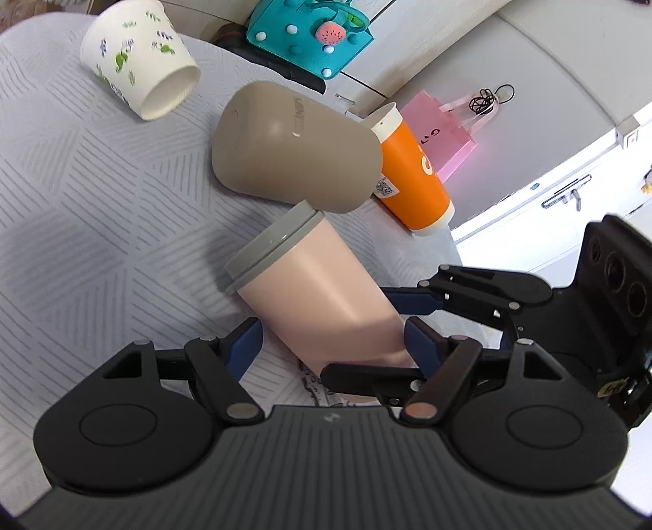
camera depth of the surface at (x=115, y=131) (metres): 0.151
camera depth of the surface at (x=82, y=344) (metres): 0.099
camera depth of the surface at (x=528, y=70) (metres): 0.724
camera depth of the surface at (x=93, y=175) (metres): 0.133
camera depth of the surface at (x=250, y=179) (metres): 0.173
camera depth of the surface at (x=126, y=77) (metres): 0.133
